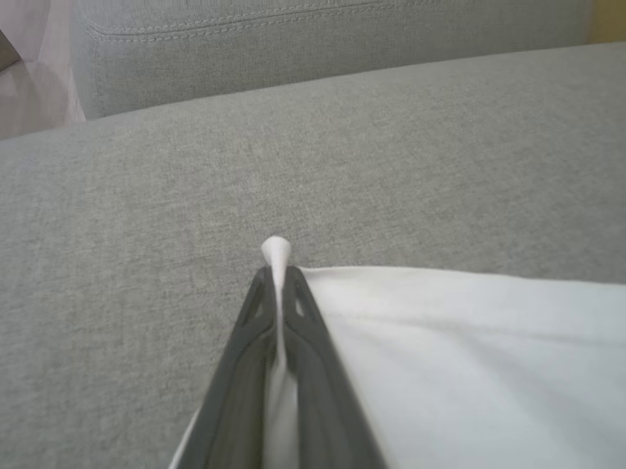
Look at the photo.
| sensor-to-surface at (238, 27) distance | 26.2 cm |
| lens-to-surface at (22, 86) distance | 67.7 cm |
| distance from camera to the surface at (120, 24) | 24.2 cm |
